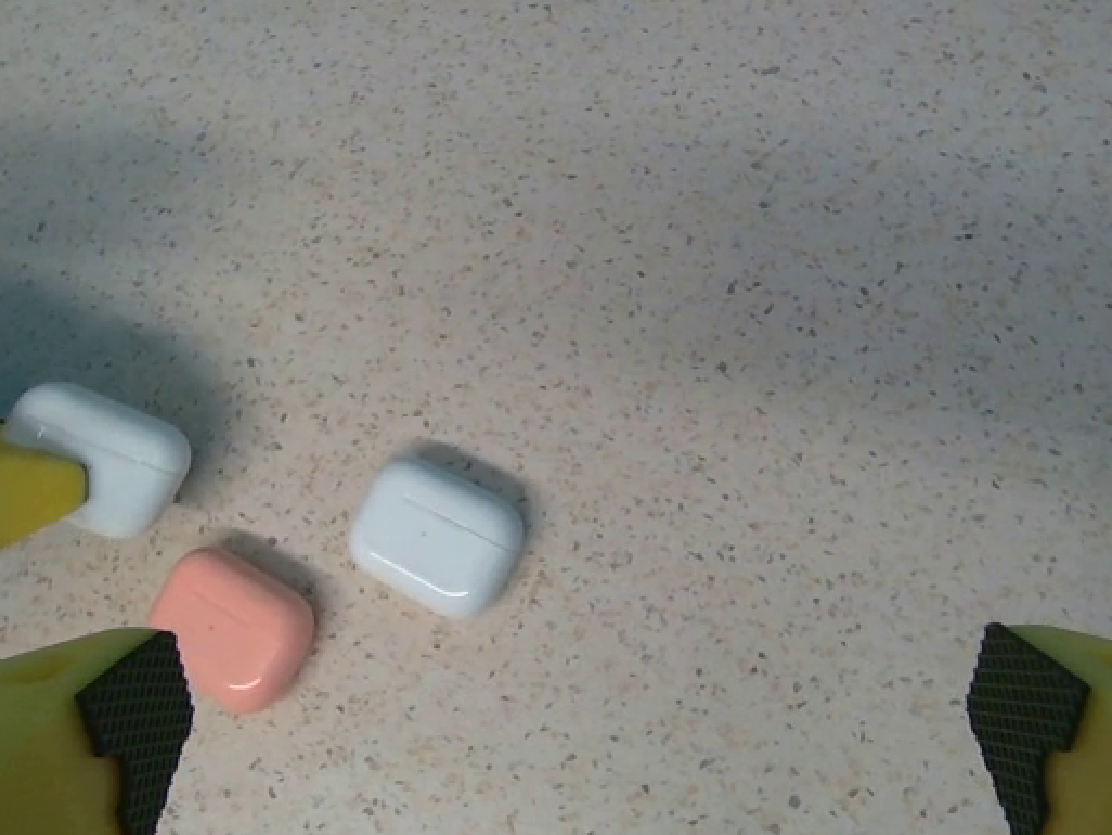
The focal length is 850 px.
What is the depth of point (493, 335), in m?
0.33
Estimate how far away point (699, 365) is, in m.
0.31
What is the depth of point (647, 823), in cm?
26.9
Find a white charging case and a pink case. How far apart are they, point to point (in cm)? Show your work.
White charging case: pixel (434, 536), depth ~ 28.9 cm
Pink case: pixel (241, 627), depth ~ 29.2 cm
Offset across the image ~ 7.5 cm
Depth offset = 29.2 - 28.9 = 0.3 cm
Total distance = sqrt(offset across the image**2 + depth offset**2) = sqrt(7.5**2 + 0.3**2) = 7.5 cm
